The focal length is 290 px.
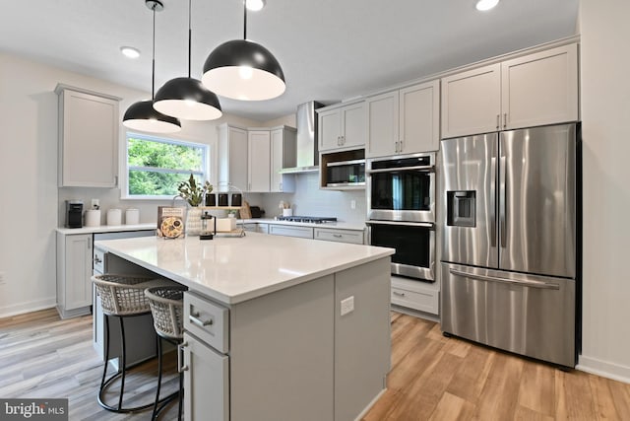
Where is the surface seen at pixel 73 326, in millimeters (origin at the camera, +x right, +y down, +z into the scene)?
(-2368, 1138, 2854)

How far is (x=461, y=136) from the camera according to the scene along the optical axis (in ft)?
8.72

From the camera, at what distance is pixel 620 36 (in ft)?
6.58

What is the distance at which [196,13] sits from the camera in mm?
2375

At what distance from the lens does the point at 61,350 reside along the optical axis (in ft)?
7.82

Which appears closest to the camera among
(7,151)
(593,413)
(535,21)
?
(593,413)

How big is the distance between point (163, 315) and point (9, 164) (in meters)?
3.14

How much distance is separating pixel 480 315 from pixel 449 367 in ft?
1.87

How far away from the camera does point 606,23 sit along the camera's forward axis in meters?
2.05

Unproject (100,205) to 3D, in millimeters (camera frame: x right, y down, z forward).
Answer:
(-2709, -62, 3684)

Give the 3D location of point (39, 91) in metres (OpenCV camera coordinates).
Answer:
(-3.07, -1.33, 3.25)

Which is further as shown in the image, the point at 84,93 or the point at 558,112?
the point at 84,93

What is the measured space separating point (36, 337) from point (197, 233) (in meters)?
1.75

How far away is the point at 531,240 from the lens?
2.22 metres

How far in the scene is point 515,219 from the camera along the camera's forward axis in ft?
7.45

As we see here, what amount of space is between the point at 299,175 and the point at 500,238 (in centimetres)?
329

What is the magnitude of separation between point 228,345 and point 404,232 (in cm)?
244

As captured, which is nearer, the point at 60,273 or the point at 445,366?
the point at 445,366

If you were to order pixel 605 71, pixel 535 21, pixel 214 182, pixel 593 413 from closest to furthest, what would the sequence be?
pixel 593 413, pixel 605 71, pixel 535 21, pixel 214 182

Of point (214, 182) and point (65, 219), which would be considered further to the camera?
point (214, 182)

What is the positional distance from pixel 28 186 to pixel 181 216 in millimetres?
2163

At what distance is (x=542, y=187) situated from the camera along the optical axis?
7.08 feet

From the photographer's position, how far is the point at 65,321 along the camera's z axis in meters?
2.97
